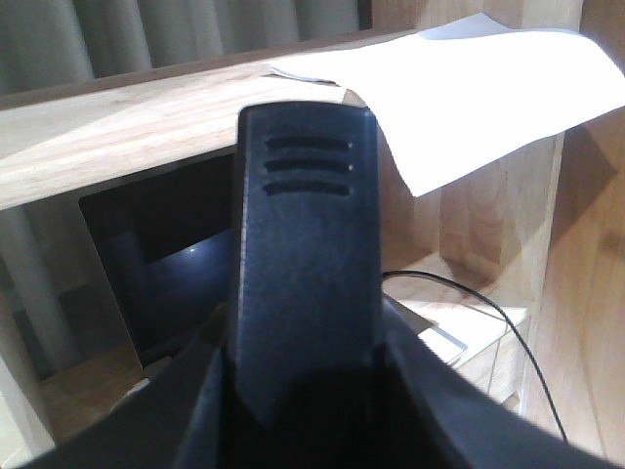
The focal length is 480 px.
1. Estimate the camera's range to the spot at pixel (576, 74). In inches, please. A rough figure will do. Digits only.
17
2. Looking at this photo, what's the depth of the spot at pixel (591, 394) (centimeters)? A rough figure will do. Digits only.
62
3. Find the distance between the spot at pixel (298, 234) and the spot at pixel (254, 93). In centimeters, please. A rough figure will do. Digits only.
28
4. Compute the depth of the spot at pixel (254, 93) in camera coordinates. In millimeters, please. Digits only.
359
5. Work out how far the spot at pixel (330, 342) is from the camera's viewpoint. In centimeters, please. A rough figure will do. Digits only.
10
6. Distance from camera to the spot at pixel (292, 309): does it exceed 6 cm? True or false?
True.
